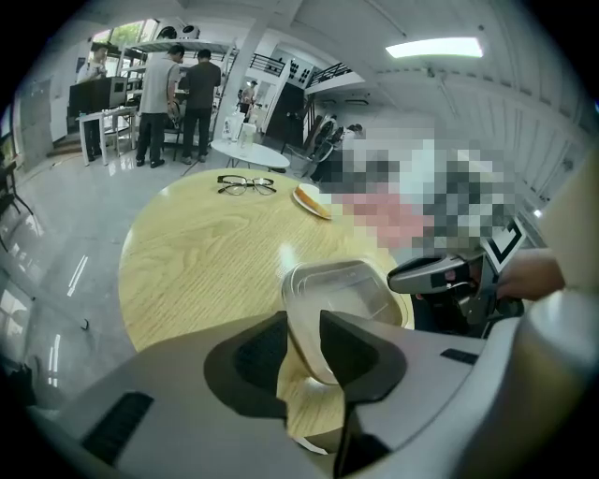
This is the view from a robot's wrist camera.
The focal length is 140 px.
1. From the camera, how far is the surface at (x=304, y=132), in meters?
Its depth is about 4.06 m.
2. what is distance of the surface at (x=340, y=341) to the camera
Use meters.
Its depth is about 0.07 m.
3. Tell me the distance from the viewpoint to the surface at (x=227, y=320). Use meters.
It's roughly 0.12 m from the lens.
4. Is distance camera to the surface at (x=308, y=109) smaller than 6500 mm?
Yes
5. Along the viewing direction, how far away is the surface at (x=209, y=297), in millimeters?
I'd say 129 mm.
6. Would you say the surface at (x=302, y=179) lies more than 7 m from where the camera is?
No
